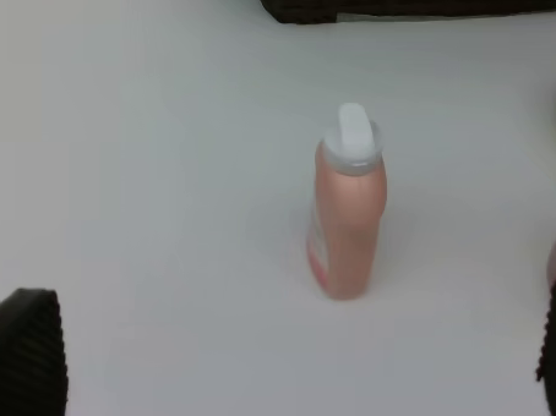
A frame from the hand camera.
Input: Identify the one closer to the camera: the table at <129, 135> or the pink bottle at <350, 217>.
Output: The pink bottle
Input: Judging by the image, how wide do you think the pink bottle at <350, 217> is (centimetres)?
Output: Approx. 3.5 cm
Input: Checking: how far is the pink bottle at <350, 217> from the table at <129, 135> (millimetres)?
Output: Approx. 185 mm
